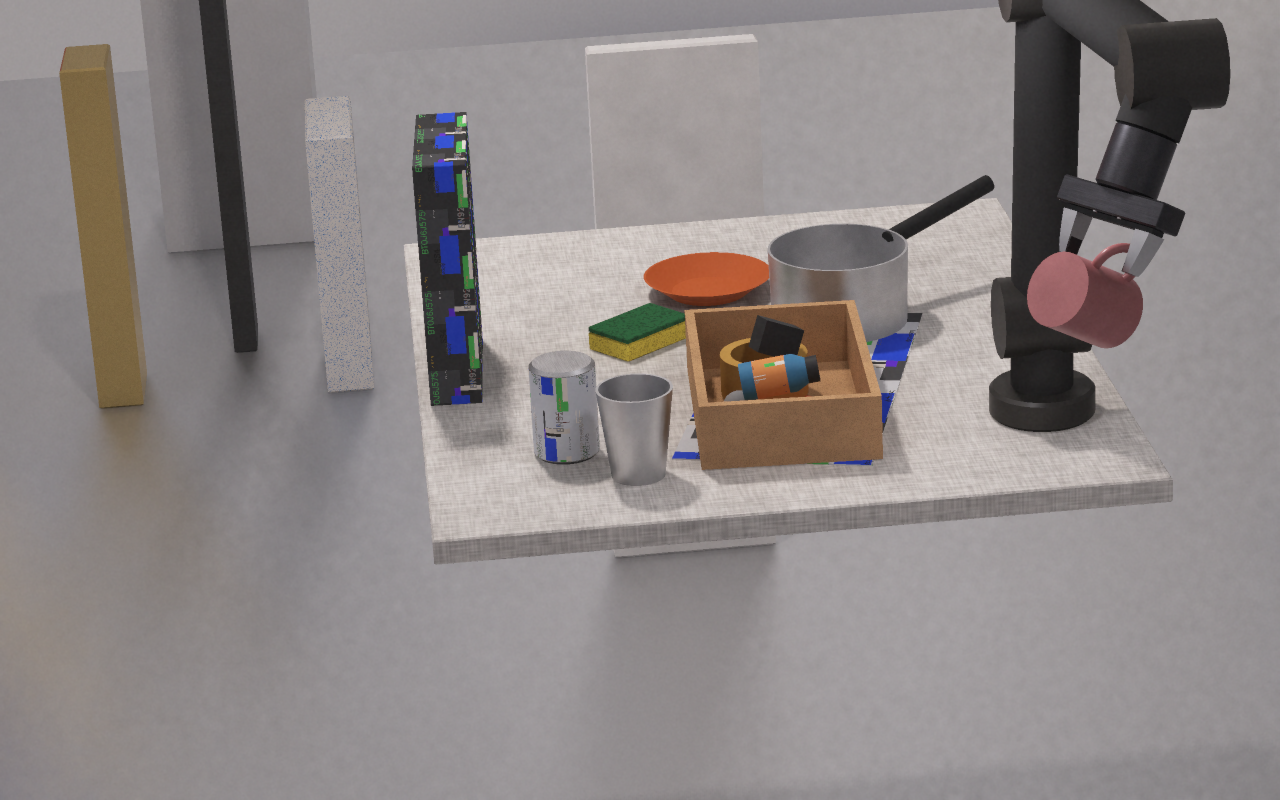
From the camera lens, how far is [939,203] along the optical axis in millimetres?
4084

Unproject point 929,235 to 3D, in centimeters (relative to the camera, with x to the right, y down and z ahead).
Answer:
(37.7, -21.4, 430.8)

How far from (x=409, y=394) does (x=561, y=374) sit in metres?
2.496

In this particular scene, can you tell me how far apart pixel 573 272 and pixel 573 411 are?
62.6 centimetres

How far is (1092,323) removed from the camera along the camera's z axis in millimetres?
3339

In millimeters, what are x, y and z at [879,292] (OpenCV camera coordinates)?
(286, -128, 3947)

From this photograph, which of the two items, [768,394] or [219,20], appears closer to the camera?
[768,394]

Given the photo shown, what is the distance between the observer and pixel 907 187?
7.052 meters

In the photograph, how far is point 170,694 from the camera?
5020 millimetres

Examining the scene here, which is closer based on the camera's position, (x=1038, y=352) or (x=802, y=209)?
(x=1038, y=352)

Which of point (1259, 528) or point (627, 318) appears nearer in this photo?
point (627, 318)

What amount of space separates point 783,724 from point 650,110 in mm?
982

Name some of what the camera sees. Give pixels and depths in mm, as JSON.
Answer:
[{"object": "mug", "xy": [1086, 298], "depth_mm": 3315}, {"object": "box", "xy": [448, 258], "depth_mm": 3779}]

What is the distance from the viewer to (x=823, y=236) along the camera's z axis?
4080 mm

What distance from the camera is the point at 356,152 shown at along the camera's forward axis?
746.5cm

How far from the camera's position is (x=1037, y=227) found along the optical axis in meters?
3.606

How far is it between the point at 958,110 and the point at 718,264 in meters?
3.427

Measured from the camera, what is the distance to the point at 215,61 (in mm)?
6117
